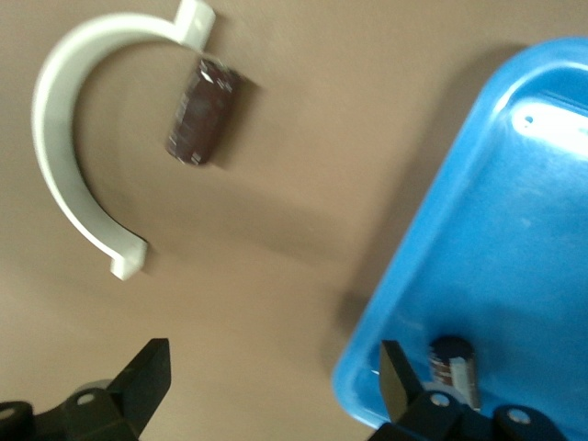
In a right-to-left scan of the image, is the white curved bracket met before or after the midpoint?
after
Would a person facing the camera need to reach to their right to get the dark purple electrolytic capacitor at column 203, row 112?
yes
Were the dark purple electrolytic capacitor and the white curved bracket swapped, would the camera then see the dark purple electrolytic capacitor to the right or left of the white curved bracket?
left
